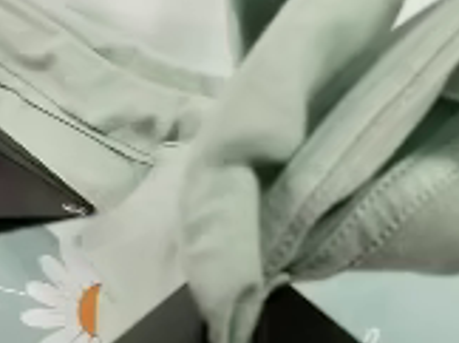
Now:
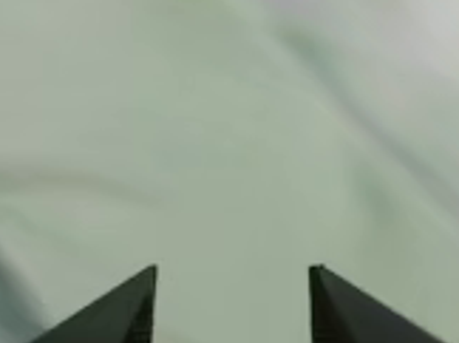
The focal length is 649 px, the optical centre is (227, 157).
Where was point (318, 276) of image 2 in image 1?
on the gripper
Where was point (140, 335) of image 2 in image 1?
on the gripper
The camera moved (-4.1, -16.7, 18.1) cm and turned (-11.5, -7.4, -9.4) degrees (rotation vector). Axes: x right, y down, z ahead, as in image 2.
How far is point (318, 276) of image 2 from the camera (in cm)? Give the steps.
Match in image 1: it moves with the camera, so can't triangulate
Depth by eye ≈ 18.6 cm
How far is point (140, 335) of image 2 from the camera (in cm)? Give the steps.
Match in image 1: it moves with the camera, so can't triangulate
Depth by eye ≈ 17.2 cm
